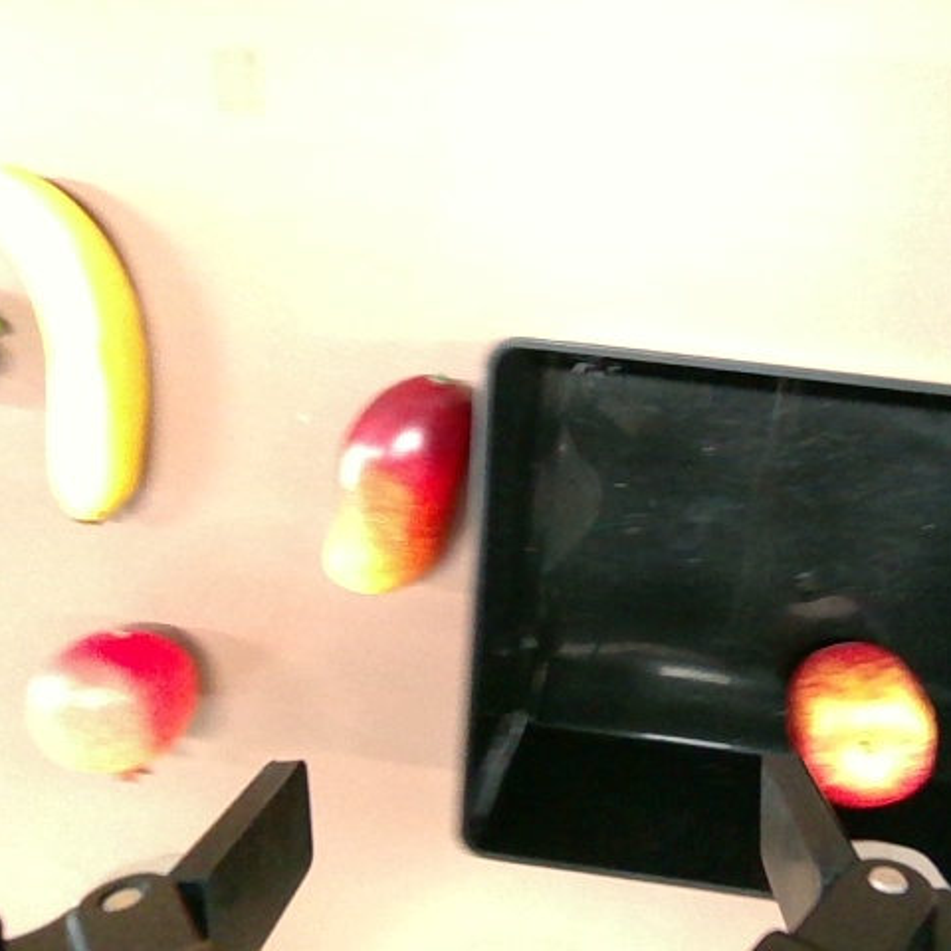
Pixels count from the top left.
Prompt: How far off is the long curved yellow banana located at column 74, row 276 from whoever took this picture? Round it.
Response: The camera's distance to the long curved yellow banana comes out to 37 cm.

Prompt: How far should the fingers shift up or down, in the wrist frame, to be in line with the long curved yellow banana? Round it.
Response: In the eye-in-hand camera, the up/down gap between the gripper's aim and the long curved yellow banana is 15 cm up.

Prompt: What's the remaining forward stroke to the apple located at column 862, row 724? Round it.
Response: The axial distance from the jaws to the apple located at column 862, row 724 is 19 cm.

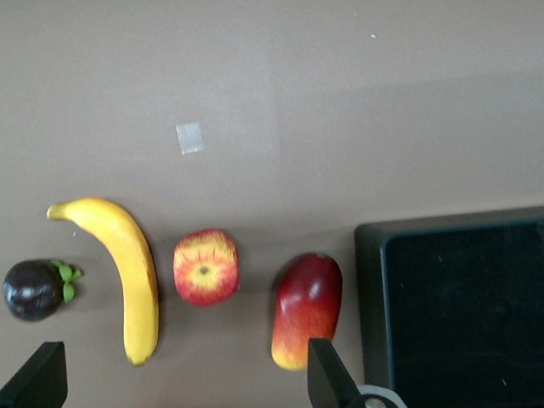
Prompt: How far off is the dark fruit located at column 36, row 285 from whoever took this picture? Round it.
Response: The camera's distance to the dark fruit located at column 36, row 285 comes out to 40 cm.

Prompt: How far should the fingers shift up or down, in the wrist frame, to be in line with the banana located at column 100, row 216? Round it.
Response: In the eye-in-hand camera, the up/down gap between the gripper's aim and the banana is 2 cm up.

Prompt: What's the remaining forward stroke to the banana? Round it.
Response: The axial distance from the jaws to the banana is 25 cm.

